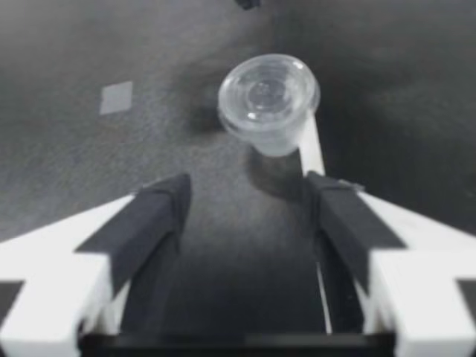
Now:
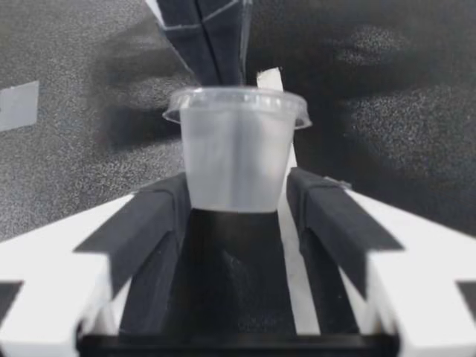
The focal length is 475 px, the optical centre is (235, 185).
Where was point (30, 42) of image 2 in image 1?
[126, 58]
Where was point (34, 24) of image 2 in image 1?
[130, 47]
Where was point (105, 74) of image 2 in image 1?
[180, 78]
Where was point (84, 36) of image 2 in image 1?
[166, 54]
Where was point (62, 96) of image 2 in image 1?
[149, 91]
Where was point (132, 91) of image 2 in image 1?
[199, 88]
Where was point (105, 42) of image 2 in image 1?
[181, 58]
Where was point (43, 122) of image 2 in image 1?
[135, 107]
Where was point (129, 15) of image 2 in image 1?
[198, 42]
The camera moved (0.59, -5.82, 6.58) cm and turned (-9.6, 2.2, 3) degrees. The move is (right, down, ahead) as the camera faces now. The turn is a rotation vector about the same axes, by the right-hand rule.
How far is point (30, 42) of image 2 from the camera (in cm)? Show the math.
Match in image 1: (126, 58)
Lens distortion: small
Without the rotation = (126, 58) rotated by (9.6, -2.2, -3) degrees = (90, -27)
Disparity in y = -27 - 42 = -69 px
Pixels from centre = -27 - 185 = -212 px
Depth = (focal length * move down - pixels from centre * move ahead) / disparity = (475 * (-5.82) - (-212) * 6.58) / (-69) = (-2764.5 - (-1394.96)) / (-69) = -1369.54 / (-69) = 19.8 cm
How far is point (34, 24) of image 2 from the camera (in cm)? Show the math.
Match in image 1: (130, 47)
Lens distortion: small
Without the rotation = (130, 47) rotated by (9.6, -2.2, -3) degrees = (93, -40)
Disparity in y = -40 - 24 = -64 px
Pixels from centre = -40 - 185 = -225 px
Depth = (focal length * move down - pixels from centre * move ahead) / disparity = (475 * (-5.82) - (-225) * 6.58) / (-64) = (-2764.5 - (-1480.5)) / (-64) = -1284 / (-64) = 20.1 cm
